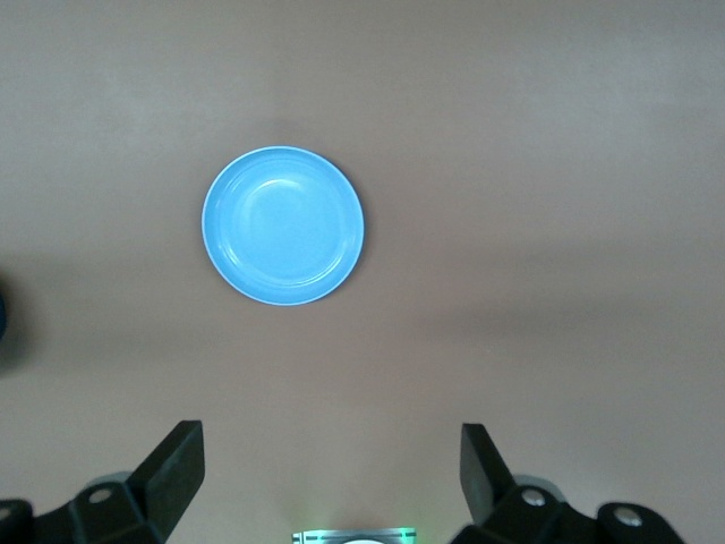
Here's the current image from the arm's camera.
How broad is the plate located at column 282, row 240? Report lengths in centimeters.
The plate located at column 282, row 240: about 20.0 cm.
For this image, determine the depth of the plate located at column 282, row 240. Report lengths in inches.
The depth is 22.0 in.
